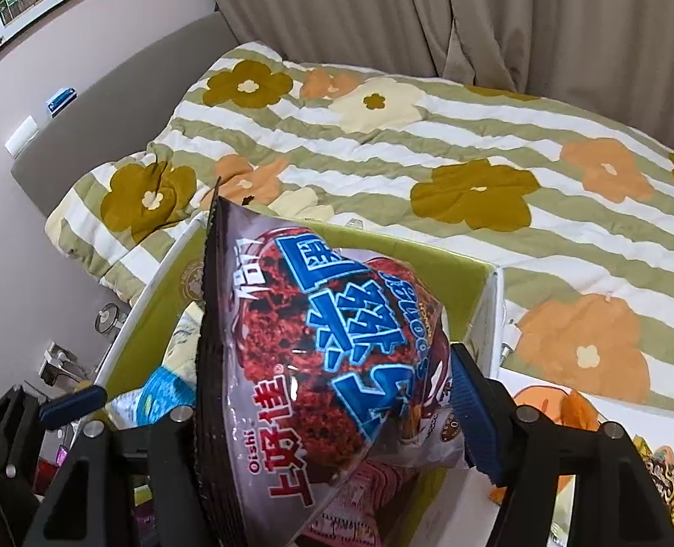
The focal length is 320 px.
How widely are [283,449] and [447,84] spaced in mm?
1023

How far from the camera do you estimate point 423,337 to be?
0.09 metres

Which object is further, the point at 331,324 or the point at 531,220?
the point at 531,220

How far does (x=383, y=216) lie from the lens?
0.60m

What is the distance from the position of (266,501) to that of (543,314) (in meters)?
0.49

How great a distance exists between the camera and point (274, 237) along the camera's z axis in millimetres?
100

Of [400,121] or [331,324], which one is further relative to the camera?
[400,121]

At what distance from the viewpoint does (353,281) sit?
9.0 centimetres

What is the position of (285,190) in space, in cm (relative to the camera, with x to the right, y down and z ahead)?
(-11.7, -18.5, 70.4)

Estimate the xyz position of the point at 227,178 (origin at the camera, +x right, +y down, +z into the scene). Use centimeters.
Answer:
(-28.2, -24.1, 77.0)

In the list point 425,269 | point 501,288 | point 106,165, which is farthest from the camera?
point 106,165

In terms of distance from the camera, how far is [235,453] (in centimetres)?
6.9

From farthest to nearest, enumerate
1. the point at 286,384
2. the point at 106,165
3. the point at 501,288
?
the point at 106,165
the point at 501,288
the point at 286,384

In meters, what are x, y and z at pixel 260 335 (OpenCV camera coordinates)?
(-0.020, 0.016, 0.082)

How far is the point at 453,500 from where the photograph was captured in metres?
0.12

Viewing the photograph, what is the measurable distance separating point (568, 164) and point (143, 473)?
830 mm

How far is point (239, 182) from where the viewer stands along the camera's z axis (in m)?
0.76

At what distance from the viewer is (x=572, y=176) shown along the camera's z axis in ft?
1.80

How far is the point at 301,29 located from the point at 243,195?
0.82 m

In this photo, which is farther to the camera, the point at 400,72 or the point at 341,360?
the point at 400,72

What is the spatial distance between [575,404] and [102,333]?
3.814ft

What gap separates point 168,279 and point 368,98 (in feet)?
2.58

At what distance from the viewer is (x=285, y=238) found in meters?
0.10
